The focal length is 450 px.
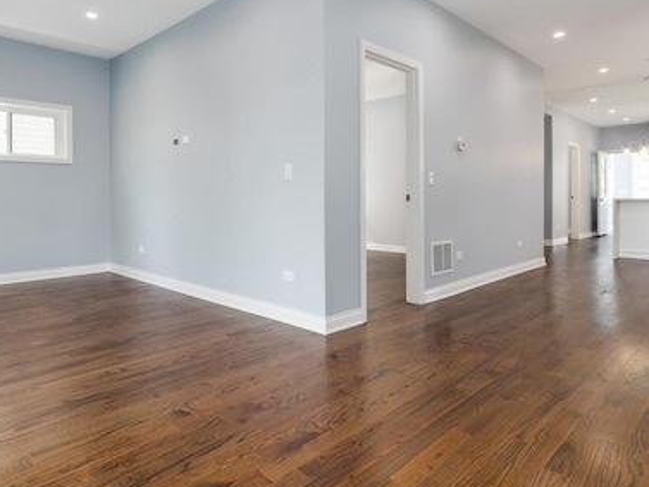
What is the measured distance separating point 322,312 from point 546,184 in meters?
7.37

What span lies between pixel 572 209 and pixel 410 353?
29.9 ft

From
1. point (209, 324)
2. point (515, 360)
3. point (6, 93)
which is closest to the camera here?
point (515, 360)

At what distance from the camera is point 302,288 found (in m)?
3.37

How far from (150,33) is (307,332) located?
3773mm

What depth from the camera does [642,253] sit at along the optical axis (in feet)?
23.9

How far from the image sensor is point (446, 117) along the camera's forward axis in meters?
4.48

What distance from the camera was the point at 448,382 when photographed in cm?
242

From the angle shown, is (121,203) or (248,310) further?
(121,203)

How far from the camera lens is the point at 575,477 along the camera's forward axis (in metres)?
1.63

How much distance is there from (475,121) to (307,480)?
14.3ft

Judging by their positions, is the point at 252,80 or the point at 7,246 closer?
the point at 252,80

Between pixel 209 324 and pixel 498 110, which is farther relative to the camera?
pixel 498 110

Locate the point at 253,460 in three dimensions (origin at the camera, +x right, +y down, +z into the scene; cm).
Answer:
(-27, 78, 167)

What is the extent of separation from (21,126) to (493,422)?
18.7 feet

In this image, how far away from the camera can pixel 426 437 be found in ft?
6.12

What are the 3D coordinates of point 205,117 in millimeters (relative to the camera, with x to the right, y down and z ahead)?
(-1142, -1200, 4120)

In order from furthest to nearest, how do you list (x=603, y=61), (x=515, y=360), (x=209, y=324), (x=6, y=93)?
(x=603, y=61) > (x=6, y=93) > (x=209, y=324) > (x=515, y=360)

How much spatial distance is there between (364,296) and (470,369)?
108 centimetres

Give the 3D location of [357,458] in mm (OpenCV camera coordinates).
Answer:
(109, 777, 1701)

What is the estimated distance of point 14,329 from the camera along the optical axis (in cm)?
320

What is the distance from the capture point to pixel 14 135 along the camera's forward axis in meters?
4.99

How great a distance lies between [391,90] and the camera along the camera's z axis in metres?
7.80
